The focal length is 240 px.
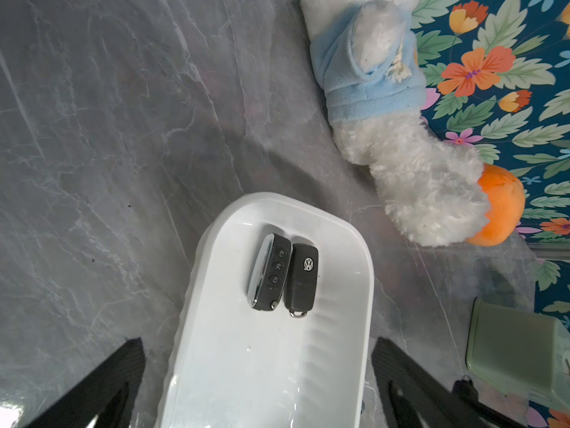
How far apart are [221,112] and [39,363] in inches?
8.87

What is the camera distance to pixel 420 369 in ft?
0.23

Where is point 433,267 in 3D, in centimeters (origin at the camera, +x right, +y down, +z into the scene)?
(24.3, 8.3, 41.9)

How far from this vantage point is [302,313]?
0.25 m

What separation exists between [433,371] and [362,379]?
0.26 m

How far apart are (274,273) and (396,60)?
20.7cm

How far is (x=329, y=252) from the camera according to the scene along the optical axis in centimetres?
26.0

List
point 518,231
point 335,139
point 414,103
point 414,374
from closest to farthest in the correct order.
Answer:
point 414,374 → point 414,103 → point 335,139 → point 518,231

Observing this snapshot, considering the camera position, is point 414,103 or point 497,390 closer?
point 414,103

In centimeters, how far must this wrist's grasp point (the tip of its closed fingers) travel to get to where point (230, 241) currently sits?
13.6

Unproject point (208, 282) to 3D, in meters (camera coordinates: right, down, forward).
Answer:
(-0.069, 0.057, 0.206)

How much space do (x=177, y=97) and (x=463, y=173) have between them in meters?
0.32

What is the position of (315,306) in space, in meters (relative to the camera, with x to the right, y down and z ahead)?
(0.031, 0.096, 0.267)

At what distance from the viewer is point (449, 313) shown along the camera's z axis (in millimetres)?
437

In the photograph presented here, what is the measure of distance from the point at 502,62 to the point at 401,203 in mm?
299

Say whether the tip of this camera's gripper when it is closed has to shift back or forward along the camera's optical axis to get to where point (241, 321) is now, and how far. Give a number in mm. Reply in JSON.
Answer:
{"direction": "forward", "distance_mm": 126}

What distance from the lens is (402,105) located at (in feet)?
0.75

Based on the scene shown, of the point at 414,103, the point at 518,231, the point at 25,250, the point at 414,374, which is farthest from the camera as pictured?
the point at 518,231

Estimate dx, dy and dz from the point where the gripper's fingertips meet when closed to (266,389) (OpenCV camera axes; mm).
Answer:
(-10, 108, 135)

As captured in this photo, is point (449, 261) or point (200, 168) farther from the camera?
point (449, 261)

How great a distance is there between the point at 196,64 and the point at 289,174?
0.13m

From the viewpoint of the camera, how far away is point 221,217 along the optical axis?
0.15 m

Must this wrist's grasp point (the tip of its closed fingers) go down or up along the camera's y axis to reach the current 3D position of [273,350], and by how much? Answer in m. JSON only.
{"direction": "down", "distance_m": 0.075}

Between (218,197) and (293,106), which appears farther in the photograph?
(293,106)

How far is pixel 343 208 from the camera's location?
1.022 feet

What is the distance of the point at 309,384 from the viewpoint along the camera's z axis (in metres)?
0.24

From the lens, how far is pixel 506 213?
343mm
